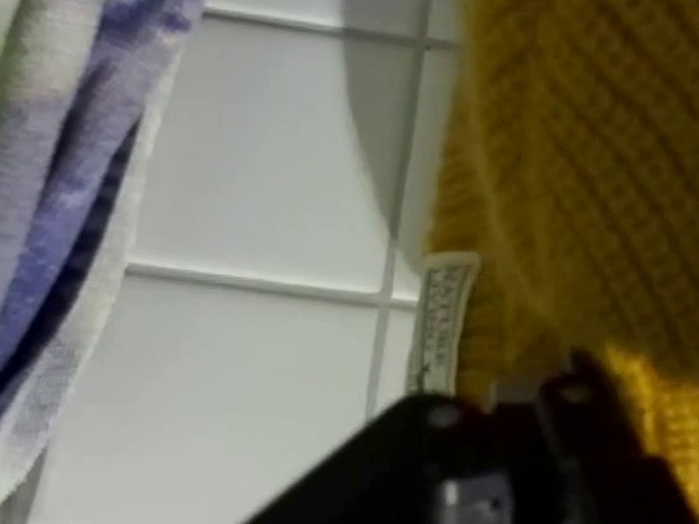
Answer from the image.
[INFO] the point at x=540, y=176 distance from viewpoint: 0.15 meters
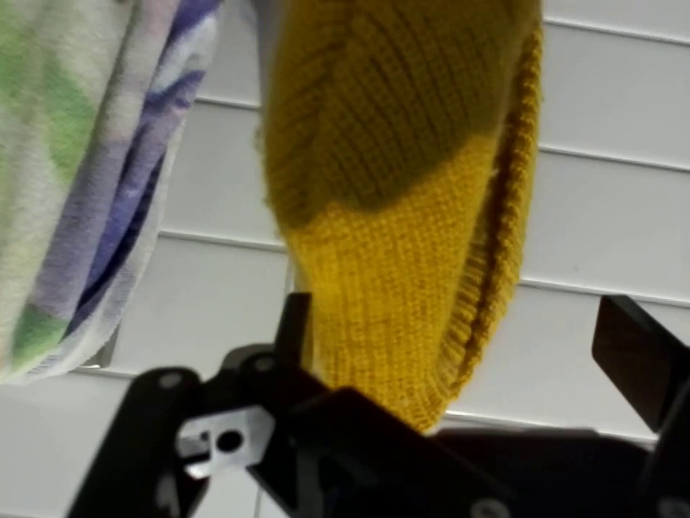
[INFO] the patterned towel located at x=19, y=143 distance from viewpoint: 0.18 meters
